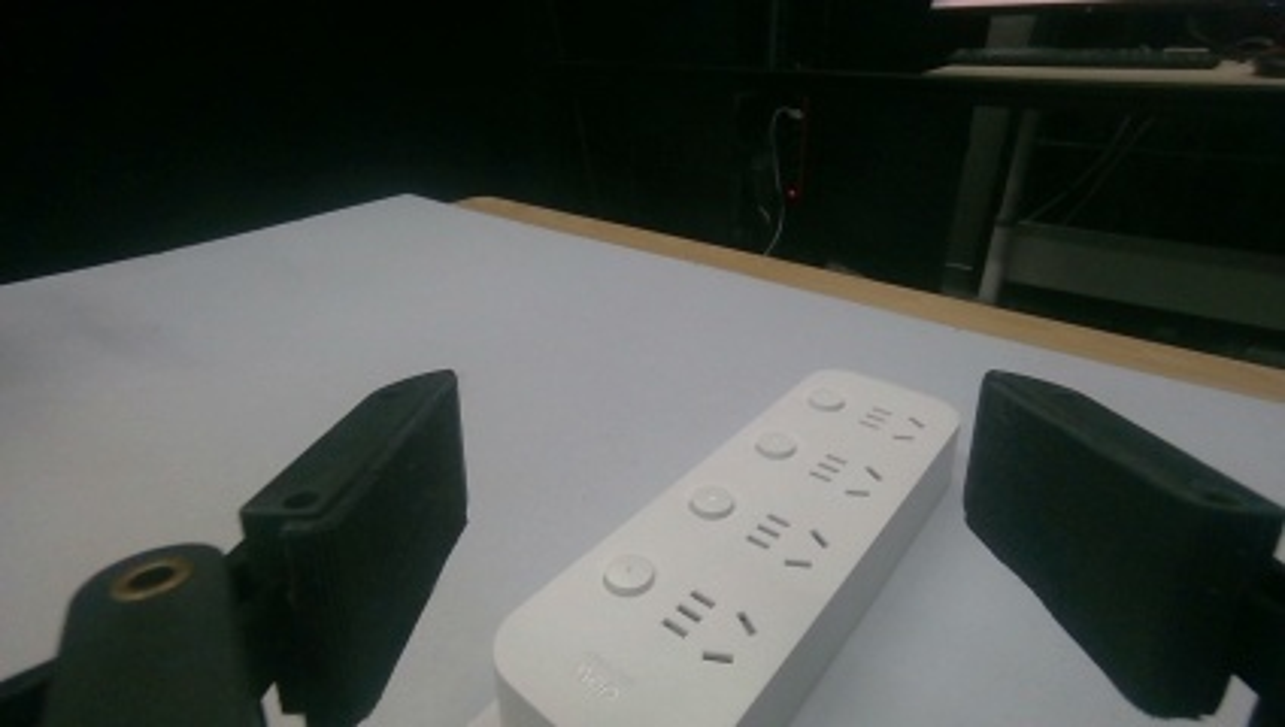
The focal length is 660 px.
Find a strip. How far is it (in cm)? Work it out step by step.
Pixel: (744, 558)
Opposite edges: (668, 491), (817, 678)
Size in pixels = sqrt((817 - 668)^2 + (678 - 491)^2) = 239 px
Real size ≈ 7.3 cm
Depth = focal length * real size / size in pixels = 660 * 7.3 / 239 = 20.2 cm
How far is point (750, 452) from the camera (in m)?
0.250
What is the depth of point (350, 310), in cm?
46.0
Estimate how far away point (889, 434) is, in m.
0.257
